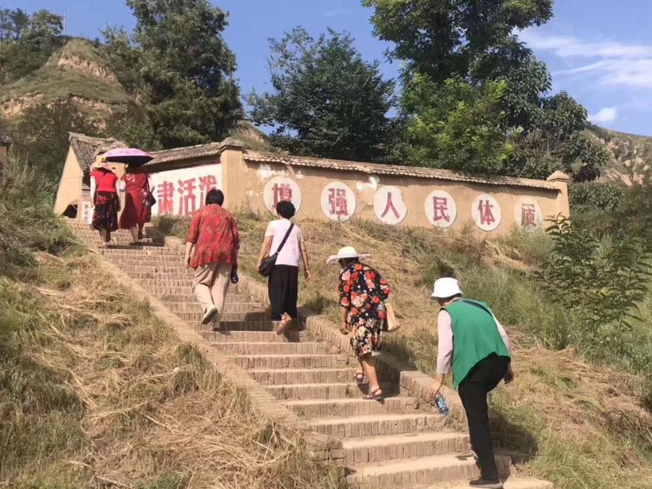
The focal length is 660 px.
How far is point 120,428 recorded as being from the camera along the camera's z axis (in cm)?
459

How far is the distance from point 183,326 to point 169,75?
23037mm

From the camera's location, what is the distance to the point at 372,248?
12456 millimetres

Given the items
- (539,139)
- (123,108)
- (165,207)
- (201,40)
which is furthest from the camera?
(123,108)

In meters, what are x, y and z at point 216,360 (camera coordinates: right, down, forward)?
(-0.92, 0.97, 5.54)

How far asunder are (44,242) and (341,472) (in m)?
5.21

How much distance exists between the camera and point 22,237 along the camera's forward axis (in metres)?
7.68

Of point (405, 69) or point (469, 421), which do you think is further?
point (405, 69)

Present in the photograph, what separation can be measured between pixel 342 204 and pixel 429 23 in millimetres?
11557

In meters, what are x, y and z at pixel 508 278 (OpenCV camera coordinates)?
(3.25, 0.60, 11.67)

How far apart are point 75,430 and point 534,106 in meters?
20.1

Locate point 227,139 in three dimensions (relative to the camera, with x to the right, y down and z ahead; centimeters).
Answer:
(-190, -202, 1254)

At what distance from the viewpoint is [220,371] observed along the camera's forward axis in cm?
526

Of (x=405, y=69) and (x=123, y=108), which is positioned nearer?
(x=405, y=69)

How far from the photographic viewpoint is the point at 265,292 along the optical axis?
834cm

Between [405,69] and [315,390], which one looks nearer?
[315,390]

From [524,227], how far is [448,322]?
1090 cm

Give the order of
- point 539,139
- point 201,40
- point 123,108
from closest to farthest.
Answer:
point 539,139
point 201,40
point 123,108

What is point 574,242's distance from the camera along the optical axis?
375 inches

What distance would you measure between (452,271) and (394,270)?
1272mm

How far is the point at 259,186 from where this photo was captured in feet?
41.5

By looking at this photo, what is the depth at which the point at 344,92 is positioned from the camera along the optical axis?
21.3m

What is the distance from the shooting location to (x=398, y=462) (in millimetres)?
5190
